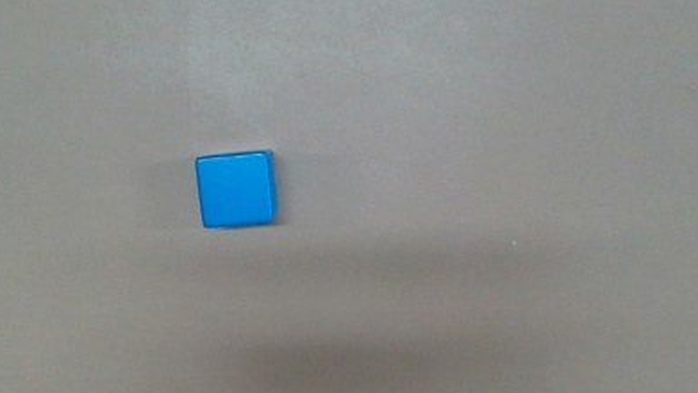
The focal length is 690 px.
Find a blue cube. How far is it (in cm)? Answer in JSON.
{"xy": [236, 181], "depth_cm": 47.9}
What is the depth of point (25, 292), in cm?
54.3
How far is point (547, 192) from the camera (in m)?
0.52
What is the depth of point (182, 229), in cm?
53.2
